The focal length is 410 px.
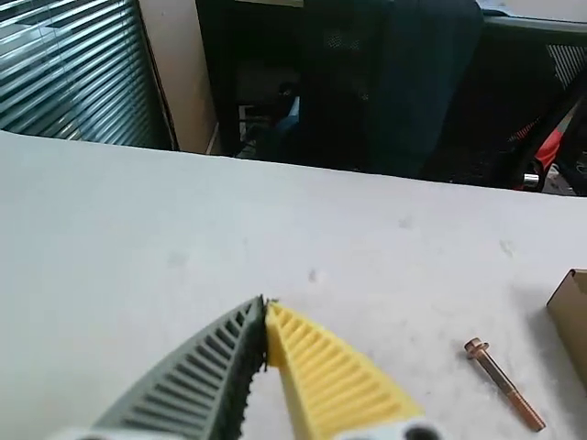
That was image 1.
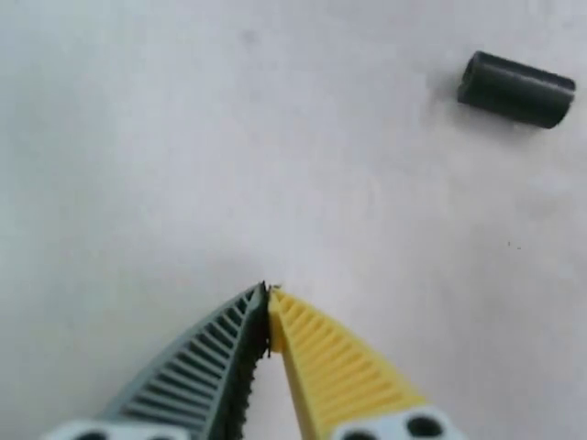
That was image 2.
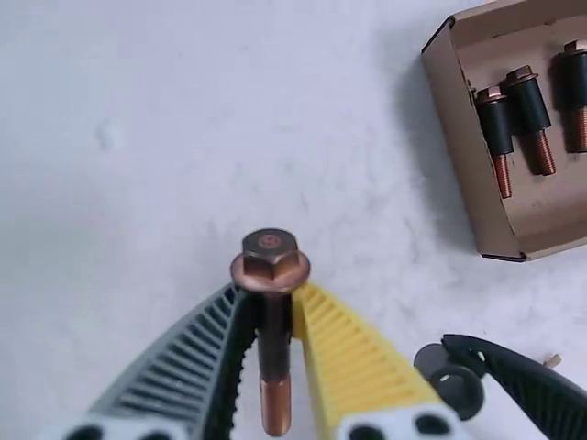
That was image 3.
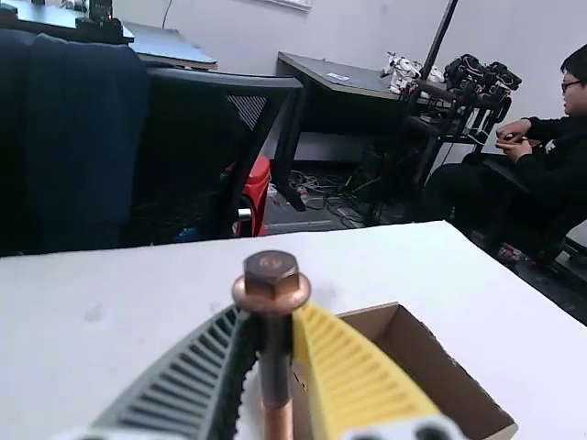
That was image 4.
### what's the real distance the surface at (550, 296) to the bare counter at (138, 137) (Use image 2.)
15.1 cm

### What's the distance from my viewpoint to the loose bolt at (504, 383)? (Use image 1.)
30.4 cm

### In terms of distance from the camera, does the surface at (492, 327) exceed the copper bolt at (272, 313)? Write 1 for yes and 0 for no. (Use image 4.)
1

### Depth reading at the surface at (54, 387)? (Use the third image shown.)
27.4 cm

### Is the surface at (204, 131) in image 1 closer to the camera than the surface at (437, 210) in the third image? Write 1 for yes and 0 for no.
0

